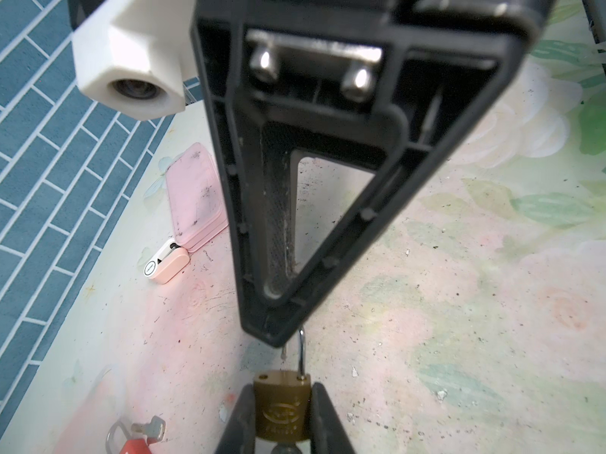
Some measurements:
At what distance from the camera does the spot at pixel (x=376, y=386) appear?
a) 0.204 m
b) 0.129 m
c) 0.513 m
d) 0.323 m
a
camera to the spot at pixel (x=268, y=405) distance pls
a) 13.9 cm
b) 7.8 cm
b
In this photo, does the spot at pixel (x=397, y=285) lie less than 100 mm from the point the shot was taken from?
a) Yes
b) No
b
